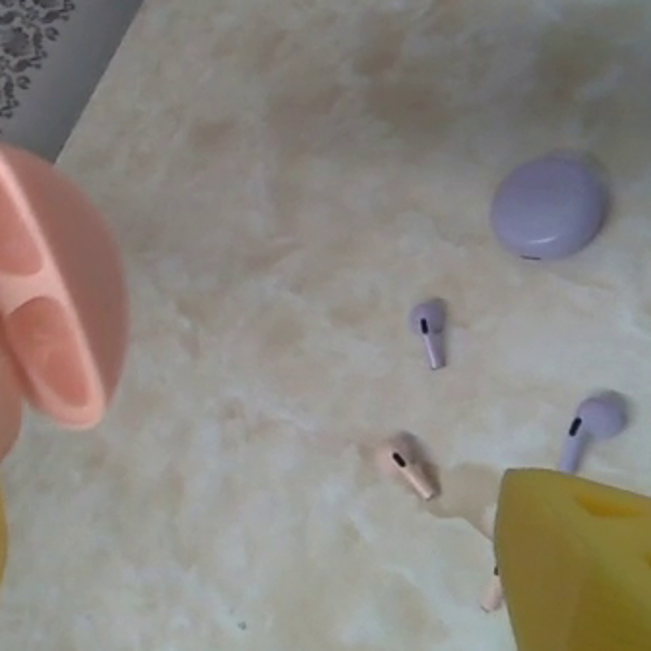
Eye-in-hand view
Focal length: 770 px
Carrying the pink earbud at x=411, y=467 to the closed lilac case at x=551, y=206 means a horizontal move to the right in the frame.
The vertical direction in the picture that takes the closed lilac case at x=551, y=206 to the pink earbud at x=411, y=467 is down.
